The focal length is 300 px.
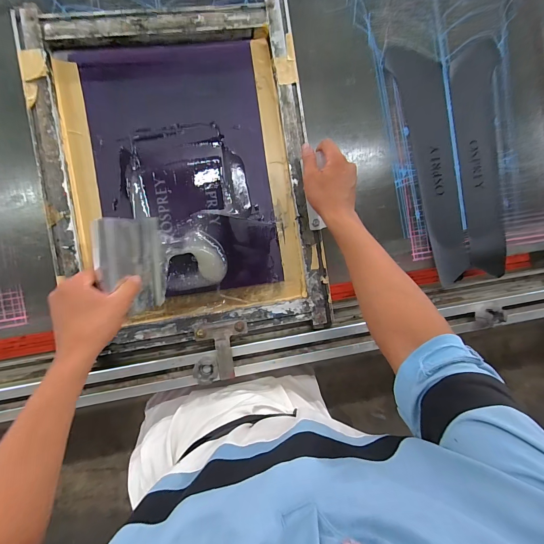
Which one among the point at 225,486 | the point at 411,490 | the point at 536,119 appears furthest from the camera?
the point at 536,119

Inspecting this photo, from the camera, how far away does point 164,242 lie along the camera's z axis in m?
0.491

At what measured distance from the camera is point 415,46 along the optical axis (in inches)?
21.57

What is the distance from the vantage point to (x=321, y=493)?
229 millimetres

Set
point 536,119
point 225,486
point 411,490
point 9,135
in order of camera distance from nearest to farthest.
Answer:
point 411,490 → point 225,486 → point 9,135 → point 536,119

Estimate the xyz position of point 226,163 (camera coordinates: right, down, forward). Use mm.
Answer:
(-78, -186, 513)

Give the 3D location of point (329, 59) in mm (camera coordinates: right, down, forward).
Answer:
(100, -369, 520)

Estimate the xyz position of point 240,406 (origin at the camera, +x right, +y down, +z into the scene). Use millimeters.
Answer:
(-46, 200, 443)

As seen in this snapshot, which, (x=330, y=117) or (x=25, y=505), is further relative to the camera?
(x=330, y=117)

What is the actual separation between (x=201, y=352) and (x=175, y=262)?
158 millimetres

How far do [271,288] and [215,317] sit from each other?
0.353ft

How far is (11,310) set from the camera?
1.583ft

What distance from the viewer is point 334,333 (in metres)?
0.526

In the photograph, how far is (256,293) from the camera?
1.717 feet

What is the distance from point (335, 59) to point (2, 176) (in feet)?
1.919

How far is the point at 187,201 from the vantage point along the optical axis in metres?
0.508

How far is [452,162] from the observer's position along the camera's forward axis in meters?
0.556

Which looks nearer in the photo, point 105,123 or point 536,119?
point 105,123

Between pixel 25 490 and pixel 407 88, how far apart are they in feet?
2.520

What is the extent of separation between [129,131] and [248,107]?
203 millimetres

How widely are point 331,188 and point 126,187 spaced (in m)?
0.333

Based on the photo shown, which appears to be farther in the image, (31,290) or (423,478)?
(31,290)

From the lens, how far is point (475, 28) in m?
0.550
